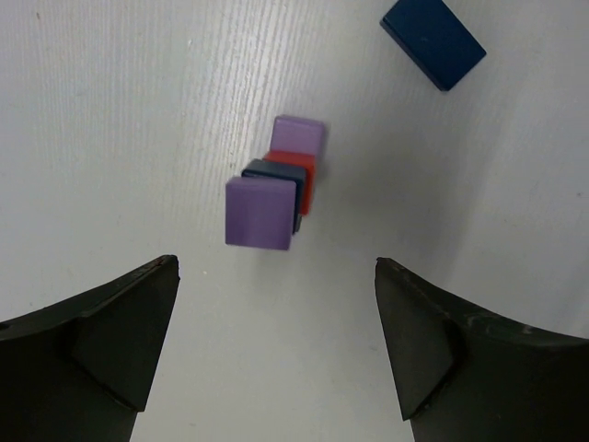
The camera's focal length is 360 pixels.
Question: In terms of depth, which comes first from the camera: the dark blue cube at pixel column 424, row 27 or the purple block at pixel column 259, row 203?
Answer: The nearer to the camera, of the dark blue cube at pixel column 424, row 27 and the purple block at pixel column 259, row 203, is the purple block.

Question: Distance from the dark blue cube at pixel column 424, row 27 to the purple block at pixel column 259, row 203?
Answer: The distance of the purple block at pixel column 259, row 203 from the dark blue cube at pixel column 424, row 27 is about 149 millimetres.

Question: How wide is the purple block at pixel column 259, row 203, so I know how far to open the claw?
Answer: The breadth of the purple block at pixel column 259, row 203 is about 30 millimetres.

